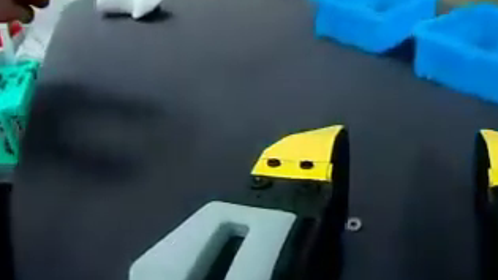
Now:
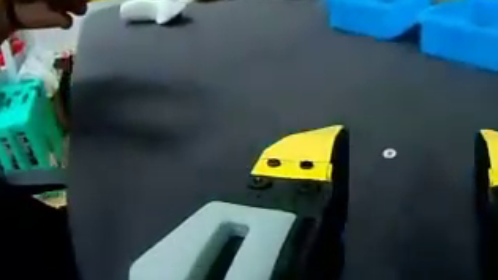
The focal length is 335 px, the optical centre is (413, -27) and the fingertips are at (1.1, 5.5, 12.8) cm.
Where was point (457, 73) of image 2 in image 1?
[457, 97]
